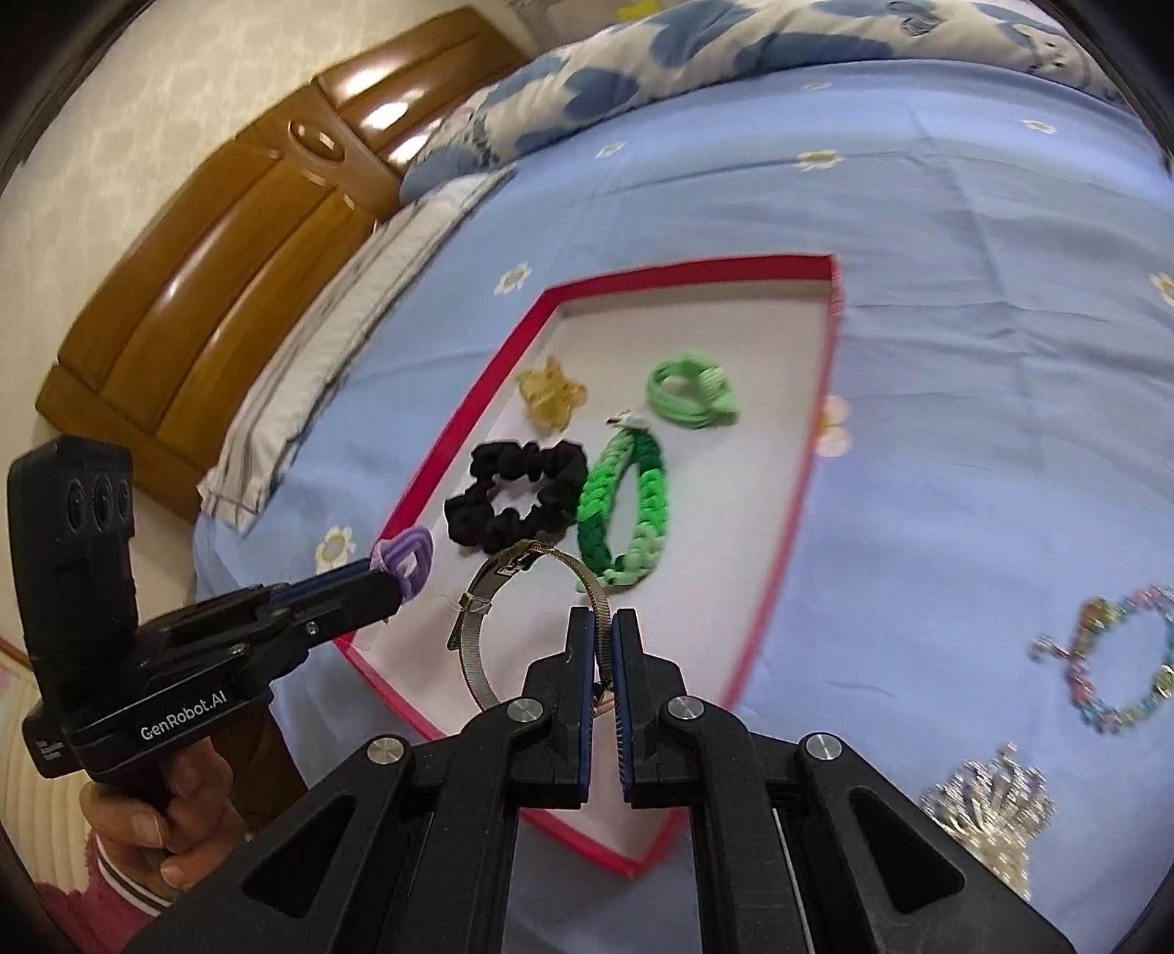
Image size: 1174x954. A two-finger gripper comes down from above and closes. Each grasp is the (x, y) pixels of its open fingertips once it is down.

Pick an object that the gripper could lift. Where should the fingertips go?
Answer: [[787, 426], [845, 434]]

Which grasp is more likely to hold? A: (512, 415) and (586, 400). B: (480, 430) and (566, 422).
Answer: A

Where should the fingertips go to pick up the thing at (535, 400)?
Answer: [[519, 427], [588, 371]]

